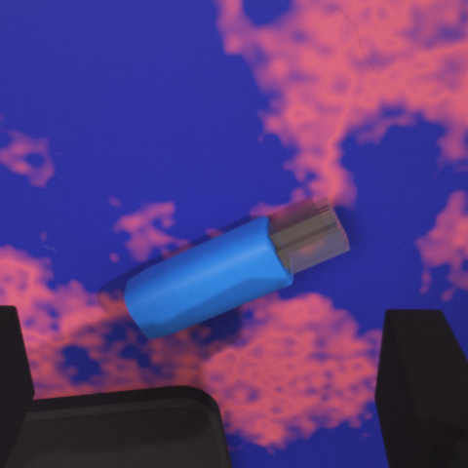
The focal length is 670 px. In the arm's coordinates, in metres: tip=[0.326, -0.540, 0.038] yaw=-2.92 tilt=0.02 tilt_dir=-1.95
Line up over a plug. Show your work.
Plug: pixel (233, 269)
Spot straight below the gripper: (213, 229)
Error right in the image ≈ 0.005 m
Error up in the image ≈ -0.002 m
Image right, in the arm's axes = (cos(yaw), sin(yaw)) = (cos(-2.92), sin(-2.92)) = (-0.976, -0.220)
Image up, in the arm's axes = (-sin(yaw), cos(yaw)) = (0.220, -0.976)
Move = error right × image right + error up × image up = 0.005 × (-0.976, -0.220) + (-0.002) × (0.220, -0.976) = (-0.005, 0.001) m
Goal = tip + move = (0.326, -0.540) + (-0.005, 0.001) = (0.321, -0.539) m
Distance to move = √((-0.005)² + 0.001²) = 0.005 m
Already lined up (within 0.02 m)? 0.005 < 0.02, so yes
